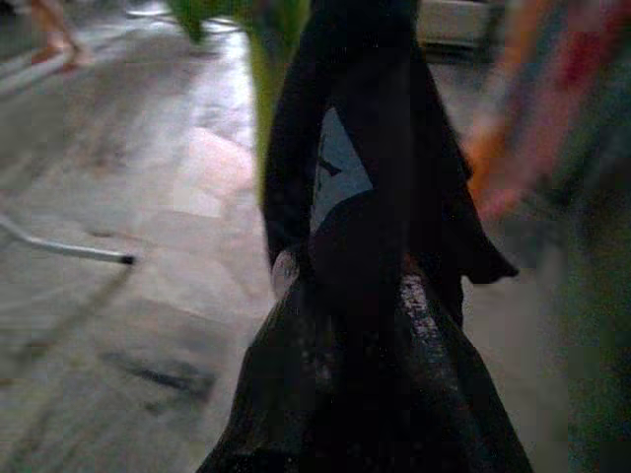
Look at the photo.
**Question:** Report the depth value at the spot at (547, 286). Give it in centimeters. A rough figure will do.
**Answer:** That's 93 centimeters.

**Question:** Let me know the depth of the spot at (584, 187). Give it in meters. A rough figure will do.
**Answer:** It's roughly 0.85 meters from the lens.

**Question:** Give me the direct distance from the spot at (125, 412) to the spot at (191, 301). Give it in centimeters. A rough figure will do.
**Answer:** I get 25 centimeters.

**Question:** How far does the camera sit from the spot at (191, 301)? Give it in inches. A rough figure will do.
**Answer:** The spot at (191, 301) sits about 35 inches away.

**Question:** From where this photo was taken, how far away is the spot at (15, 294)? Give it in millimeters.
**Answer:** That's 887 millimeters.

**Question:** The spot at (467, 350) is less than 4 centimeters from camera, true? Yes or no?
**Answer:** no

